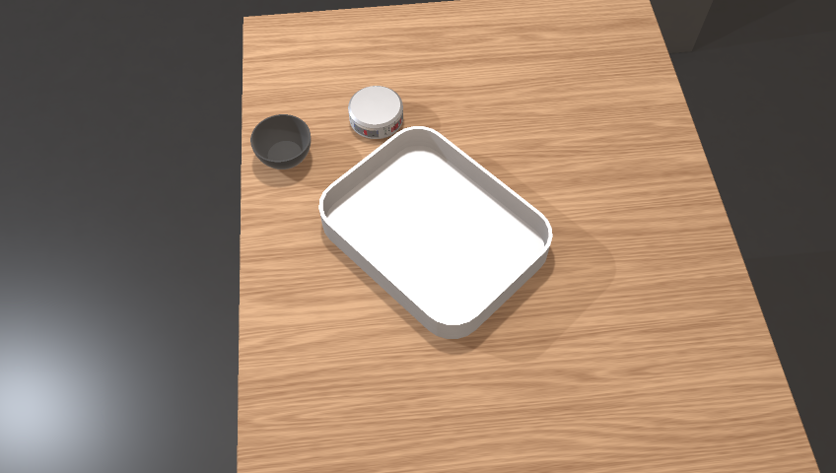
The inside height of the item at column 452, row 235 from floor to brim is 4.1 cm.
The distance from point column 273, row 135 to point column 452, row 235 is 32.3 cm.
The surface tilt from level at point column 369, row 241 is 0°.
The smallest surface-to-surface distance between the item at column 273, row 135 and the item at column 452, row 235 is 7.2 cm.
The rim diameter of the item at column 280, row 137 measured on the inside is 8.5 cm.
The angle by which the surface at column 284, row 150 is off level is 0°.
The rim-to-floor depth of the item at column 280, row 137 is 4.1 cm.
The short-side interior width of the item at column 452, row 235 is 21.3 cm.
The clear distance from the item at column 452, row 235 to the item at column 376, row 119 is 2.9 cm.
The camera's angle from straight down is 31°.
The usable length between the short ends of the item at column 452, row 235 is 27.8 cm.
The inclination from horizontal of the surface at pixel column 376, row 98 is 0°.
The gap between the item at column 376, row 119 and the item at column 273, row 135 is 7.0 cm.
